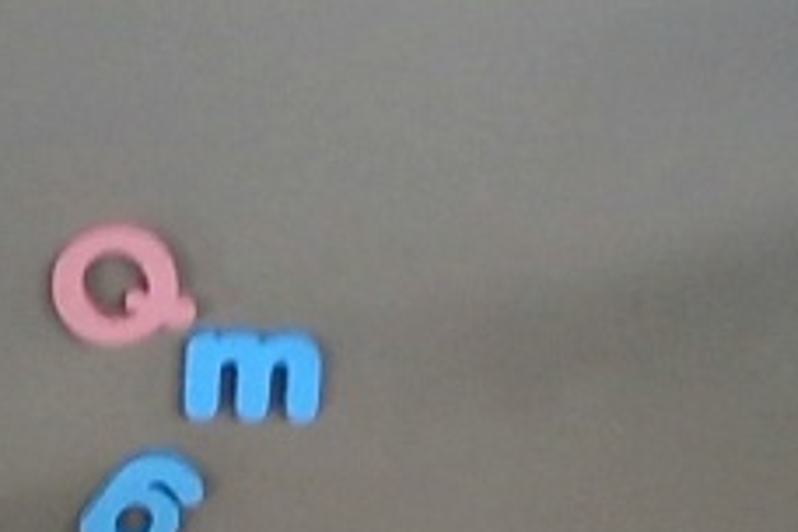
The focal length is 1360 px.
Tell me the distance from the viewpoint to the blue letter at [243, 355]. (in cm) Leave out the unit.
36.5
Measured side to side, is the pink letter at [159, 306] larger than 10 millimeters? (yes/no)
yes
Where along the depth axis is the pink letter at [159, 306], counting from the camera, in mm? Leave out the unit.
360
